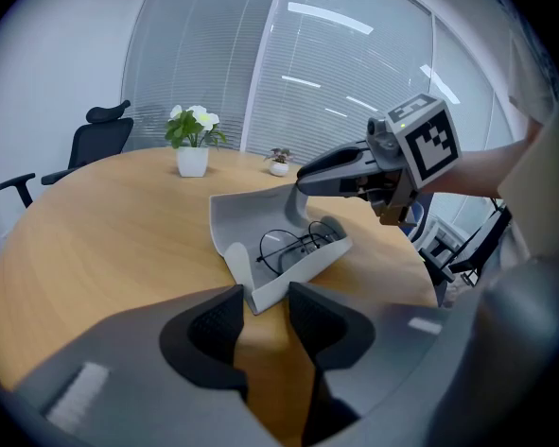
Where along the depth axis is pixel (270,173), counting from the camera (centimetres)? Pixel (270,173) sits 45 cm from the camera.
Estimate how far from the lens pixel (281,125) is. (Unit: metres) Pixel (281,125) appears at a camera distance of 0.72 m.
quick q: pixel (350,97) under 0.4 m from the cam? Nope
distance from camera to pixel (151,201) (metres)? The camera sees pixel (151,201) at a depth of 0.17 m.
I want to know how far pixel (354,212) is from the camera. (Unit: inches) Relative to the camera, pixel (354,212) sits at a depth of 14 in.
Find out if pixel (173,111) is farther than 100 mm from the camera Yep
